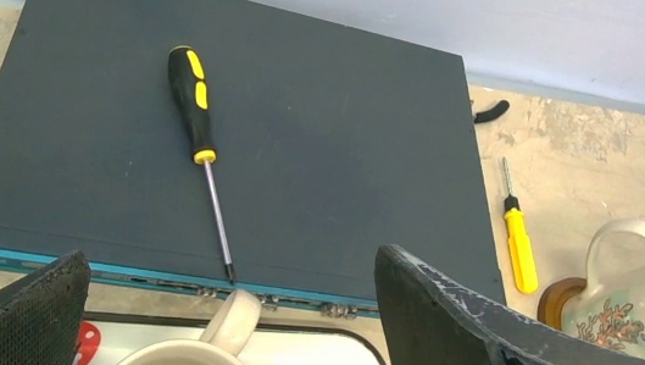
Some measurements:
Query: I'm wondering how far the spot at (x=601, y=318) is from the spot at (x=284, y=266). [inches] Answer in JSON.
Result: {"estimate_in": 11.2}
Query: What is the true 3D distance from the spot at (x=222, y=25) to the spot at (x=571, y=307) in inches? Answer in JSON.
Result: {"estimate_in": 16.6}
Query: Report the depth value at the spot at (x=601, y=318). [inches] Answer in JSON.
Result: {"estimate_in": 19.0}
